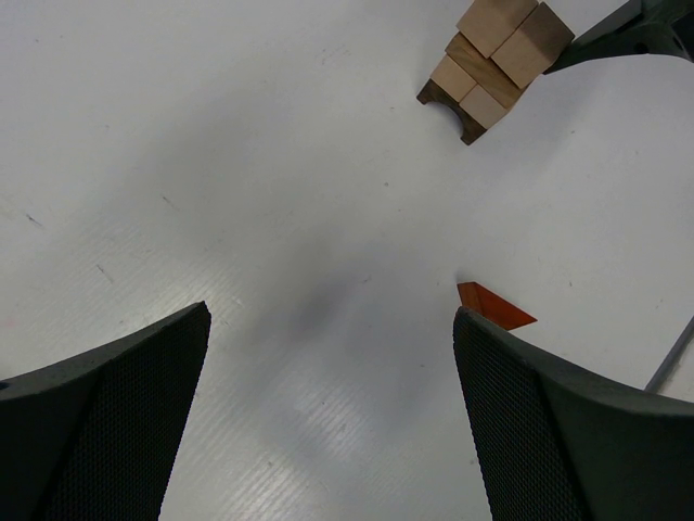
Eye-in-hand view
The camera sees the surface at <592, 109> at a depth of 0.382 metres.
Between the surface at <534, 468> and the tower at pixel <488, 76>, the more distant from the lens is the tower at pixel <488, 76>.
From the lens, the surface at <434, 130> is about 0.347 metres away.
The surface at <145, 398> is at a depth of 0.105 metres.
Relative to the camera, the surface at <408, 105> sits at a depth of 0.345 metres.
